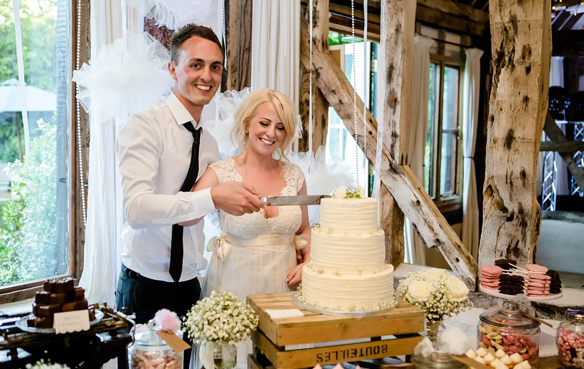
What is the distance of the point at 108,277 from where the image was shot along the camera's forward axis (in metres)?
3.47

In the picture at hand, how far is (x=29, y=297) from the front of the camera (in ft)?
11.4

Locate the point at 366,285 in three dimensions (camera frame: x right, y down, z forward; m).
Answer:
(0.24, 0.33, 1.83)

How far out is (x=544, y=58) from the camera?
356 cm

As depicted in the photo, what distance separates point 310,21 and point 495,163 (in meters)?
1.67

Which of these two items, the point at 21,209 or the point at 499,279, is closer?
the point at 499,279

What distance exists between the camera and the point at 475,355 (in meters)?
1.95

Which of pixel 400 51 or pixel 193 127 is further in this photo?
pixel 400 51

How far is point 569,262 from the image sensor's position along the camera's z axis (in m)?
7.29

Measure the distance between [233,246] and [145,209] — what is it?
1.62ft

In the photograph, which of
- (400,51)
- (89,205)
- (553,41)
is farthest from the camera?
(553,41)

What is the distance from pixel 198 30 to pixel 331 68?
7.12 feet

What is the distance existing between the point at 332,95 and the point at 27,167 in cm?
228

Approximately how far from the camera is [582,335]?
2037mm

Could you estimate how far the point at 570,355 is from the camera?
2055 millimetres

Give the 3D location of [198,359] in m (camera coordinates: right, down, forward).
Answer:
(-0.42, 0.78, 2.51)

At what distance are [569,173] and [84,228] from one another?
7368 mm

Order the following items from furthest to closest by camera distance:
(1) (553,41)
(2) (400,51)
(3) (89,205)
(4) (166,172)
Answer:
(1) (553,41)
(2) (400,51)
(3) (89,205)
(4) (166,172)

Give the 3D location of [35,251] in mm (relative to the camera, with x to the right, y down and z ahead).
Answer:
(-1638, 429, 3572)

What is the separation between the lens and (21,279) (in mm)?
3498

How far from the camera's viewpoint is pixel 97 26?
340cm

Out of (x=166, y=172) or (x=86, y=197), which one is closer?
(x=166, y=172)

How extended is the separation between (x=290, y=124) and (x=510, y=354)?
126 cm
